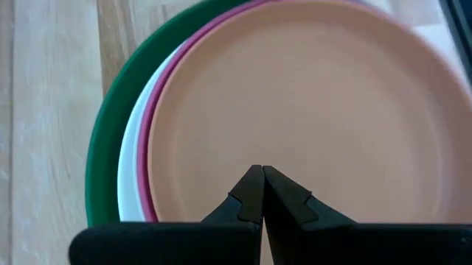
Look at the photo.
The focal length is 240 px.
Q1. Camera distance of the white plate seen at [125, 185]? Answer in a sentence.
A1. The photo places the white plate seen at [125, 185] at a depth of 0.149 meters.

Q2. Aligning with the white plate seen at [125, 185]. Lateral correction? Vertical correction? Answer in a sentence.
A2. Aiming the tool tip at the white plate seen at [125, 185] without moving forward requires 0.081 meters left and 0.025 meters down.

